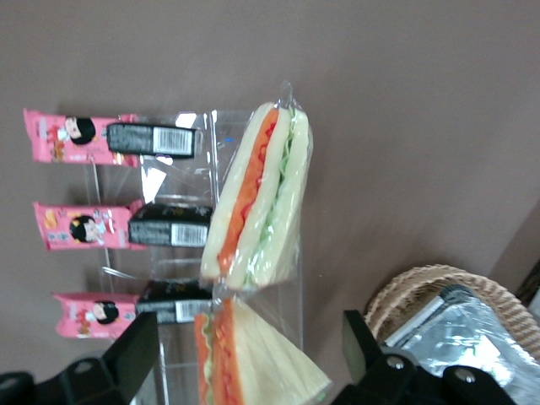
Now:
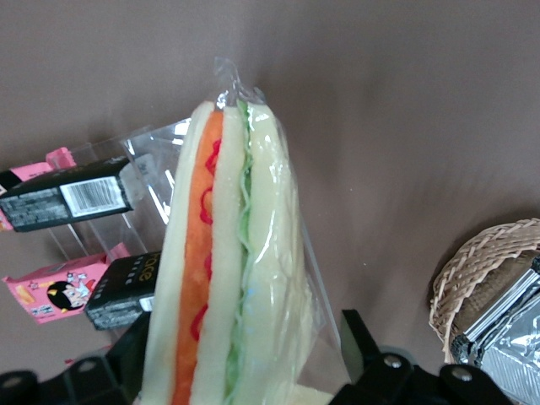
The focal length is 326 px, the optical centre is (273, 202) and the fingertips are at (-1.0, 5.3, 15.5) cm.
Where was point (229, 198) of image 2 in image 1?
[277, 150]
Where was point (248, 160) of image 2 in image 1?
[291, 135]
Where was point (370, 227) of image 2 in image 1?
[332, 245]
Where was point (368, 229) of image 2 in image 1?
[329, 246]
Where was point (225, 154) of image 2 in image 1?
[277, 130]
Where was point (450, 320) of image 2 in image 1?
[375, 331]
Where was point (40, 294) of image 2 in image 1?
[65, 221]
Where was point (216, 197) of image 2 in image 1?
[269, 148]
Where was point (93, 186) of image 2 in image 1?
[175, 134]
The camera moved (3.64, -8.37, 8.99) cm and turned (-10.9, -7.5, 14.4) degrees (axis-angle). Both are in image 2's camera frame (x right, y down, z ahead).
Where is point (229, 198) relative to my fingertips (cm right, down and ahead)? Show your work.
Same point in image 1: (277, 150)
Lens distortion: small
Without the rotation = (277, 150) rotated by (10.9, 7.5, -14.4) degrees = (299, 79)
Parallax in y = 79 - 198 = -119 px
Pixels from centre = 79 - 202 = -123 px
Depth = (focal length × move down - pixels from centre × move ahead) / parallax = (326 × (-8.37) - (-123) × 8.99) / (-119) = (-2728.62 - (-1105.77)) / (-119) = -1622.85 / (-119) = 13.6 cm
Right of the camera = (x - centre x) × depth / focal length = (229 - 273) × 13.6 / 326 = -1.8 cm
Down from the camera = (y - centre y) × depth / focal length = (198 - 202) × 13.6 / 326 = -0.2 cm
From the fingertips = (right, down, depth) - fingertips = (-1.8, -0.2, 13.6) - (-1.0, 5.3, 15.5) = (-0.8, -5.5, -1.9) cm
Between the fingers? no
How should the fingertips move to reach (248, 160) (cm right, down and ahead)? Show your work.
Same point in image 1: (291, 135)
Lens distortion: small
Without the rotation = (291, 135) rotated by (10.9, 7.5, -14.4) degrees = (310, 58)
Parallax in y = 58 - 160 = -102 px
Pixels from centre = 58 - 202 = -144 px
Depth = (focal length × move down - pixels from centre × move ahead) / parallax = (326 × (-8.37) - (-144) × 8.99) / (-102) = (-2728.62 - (-1294.56)) / (-102) = -1434.06 / (-102) = 14.1 cm
Right of the camera = (x - centre x) × depth / focal length = (248 - 273) × 14.1 / 326 = -1.1 cm
Down from the camera = (y - centre y) × depth / focal length = (160 - 202) × 14.1 / 326 = -1.8 cm
From the fingertips = (right, down, depth) - fingertips = (-1.1, -1.8, 14.1) - (-1.0, 5.3, 15.5) = (-0.1, -7.1, -1.4) cm
Between the fingers? no
